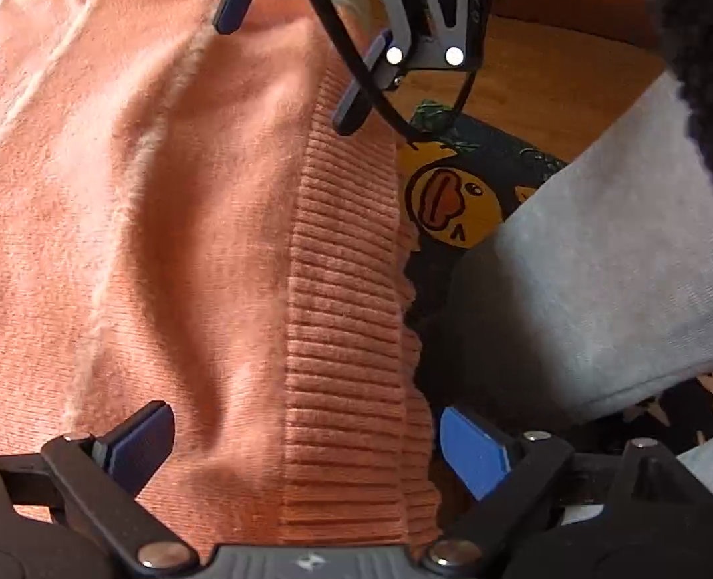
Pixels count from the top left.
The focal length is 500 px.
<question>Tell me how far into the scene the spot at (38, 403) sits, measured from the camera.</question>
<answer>15.2 cm.</answer>
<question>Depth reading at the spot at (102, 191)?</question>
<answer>19.6 cm.</answer>
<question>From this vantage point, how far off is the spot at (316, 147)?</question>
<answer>24.0 cm.</answer>
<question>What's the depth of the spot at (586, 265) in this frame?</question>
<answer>24.9 cm.</answer>
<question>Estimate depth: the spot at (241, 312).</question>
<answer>18.5 cm.</answer>
